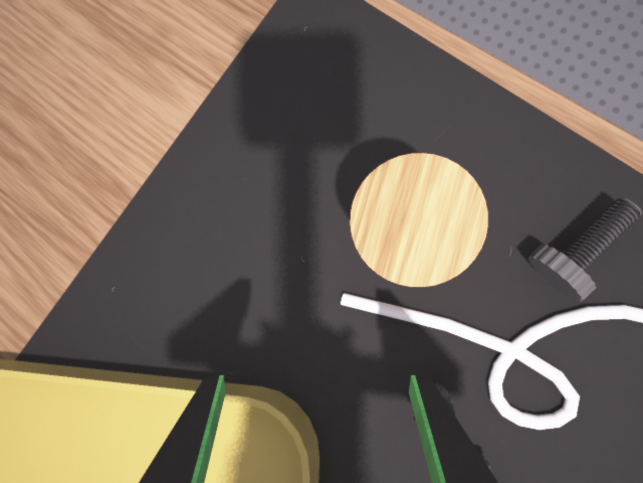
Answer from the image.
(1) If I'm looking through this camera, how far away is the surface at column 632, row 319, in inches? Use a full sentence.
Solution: In this image, the depth of the surface at column 632, row 319 is roughly 7.7 in.
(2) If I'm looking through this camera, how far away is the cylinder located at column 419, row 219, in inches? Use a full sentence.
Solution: In this image, the depth of the cylinder located at column 419, row 219 is roughly 5.6 in.
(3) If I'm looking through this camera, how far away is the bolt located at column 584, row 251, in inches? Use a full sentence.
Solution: In this image, the depth of the bolt located at column 584, row 251 is roughly 7.5 in.
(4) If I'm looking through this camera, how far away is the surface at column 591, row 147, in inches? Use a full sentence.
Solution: In this image, the depth of the surface at column 591, row 147 is roughly 8.3 in.
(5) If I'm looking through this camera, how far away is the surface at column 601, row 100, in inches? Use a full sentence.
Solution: In this image, the depth of the surface at column 601, row 100 is roughly 40.9 in.
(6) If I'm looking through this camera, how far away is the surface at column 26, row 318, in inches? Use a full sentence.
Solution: In this image, the depth of the surface at column 26, row 318 is roughly 10.7 in.
